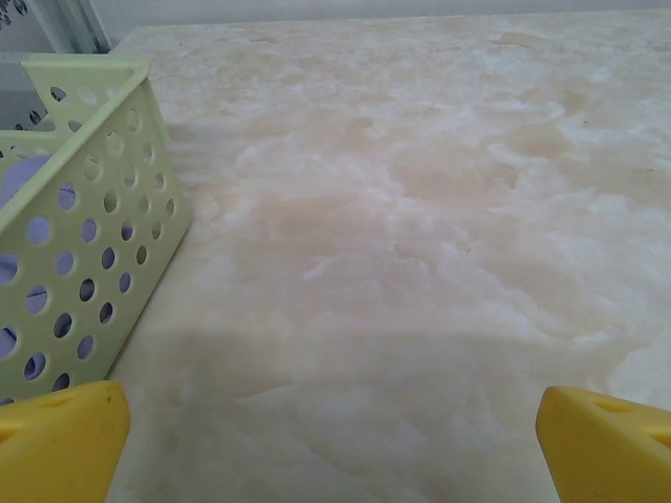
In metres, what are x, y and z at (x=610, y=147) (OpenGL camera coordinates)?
(0.166, 0.063, -0.239)

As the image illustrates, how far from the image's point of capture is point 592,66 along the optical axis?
0.988 ft

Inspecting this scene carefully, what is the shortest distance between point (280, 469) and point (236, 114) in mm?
236

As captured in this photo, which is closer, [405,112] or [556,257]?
[556,257]

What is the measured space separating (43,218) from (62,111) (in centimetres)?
8.8

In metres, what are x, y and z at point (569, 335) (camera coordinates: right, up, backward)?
(0.097, -0.032, -0.164)

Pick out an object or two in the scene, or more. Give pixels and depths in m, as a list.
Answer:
- basket wall [85, 241]: 0.140 m

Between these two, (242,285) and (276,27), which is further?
(276,27)

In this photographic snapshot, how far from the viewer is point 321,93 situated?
0.303m

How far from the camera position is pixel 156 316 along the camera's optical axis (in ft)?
0.603

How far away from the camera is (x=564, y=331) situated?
0.165m

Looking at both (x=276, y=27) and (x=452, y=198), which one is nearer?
(x=452, y=198)

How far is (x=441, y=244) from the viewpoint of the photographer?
0.656 feet

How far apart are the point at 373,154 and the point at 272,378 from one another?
0.150 m

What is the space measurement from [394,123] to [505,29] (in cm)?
17.4

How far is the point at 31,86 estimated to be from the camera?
0.591 feet

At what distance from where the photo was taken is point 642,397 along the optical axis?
0.484 feet

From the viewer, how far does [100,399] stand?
0.085 meters
